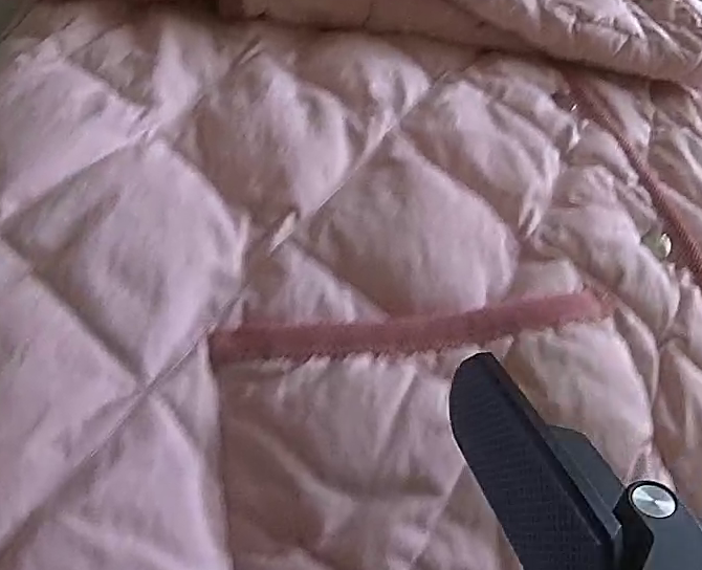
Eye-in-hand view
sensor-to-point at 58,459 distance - 144 mm.
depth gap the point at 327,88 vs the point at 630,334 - 43 mm.
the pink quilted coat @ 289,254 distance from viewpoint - 208 mm.
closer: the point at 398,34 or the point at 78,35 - The point at 78,35.
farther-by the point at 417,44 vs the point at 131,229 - 118 mm.
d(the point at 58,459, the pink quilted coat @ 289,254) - 98 mm.
